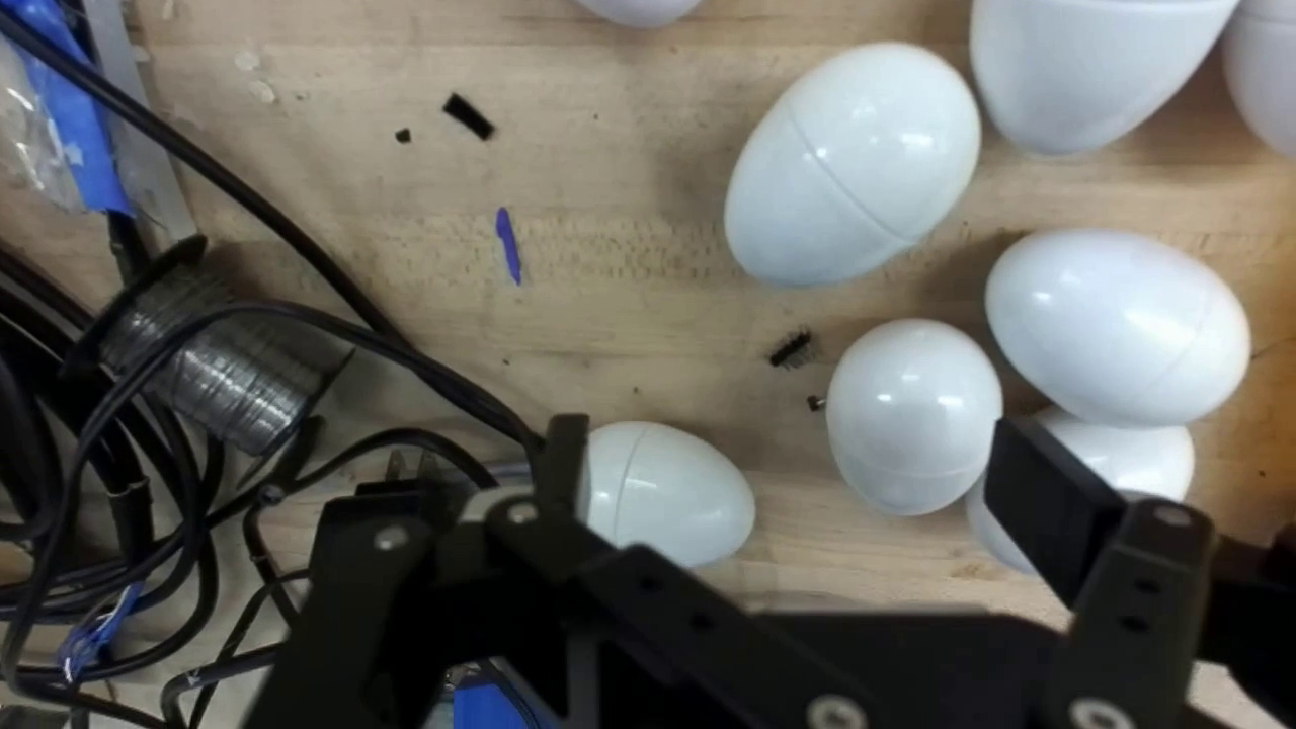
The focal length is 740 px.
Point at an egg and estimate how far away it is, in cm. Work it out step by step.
Pixel: (857, 163)
Edge pixels: (779, 99), (920, 239)
Apparent span = sqrt((920 - 779)**2 + (239 - 99)**2) = 199 px
True span ~ 4.3 cm
Distance = focal length * true span / apparent span = 740 * 4.3 / 199 = 16.0 cm
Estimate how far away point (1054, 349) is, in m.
0.174
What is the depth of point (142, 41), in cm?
19.5
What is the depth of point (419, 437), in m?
0.222
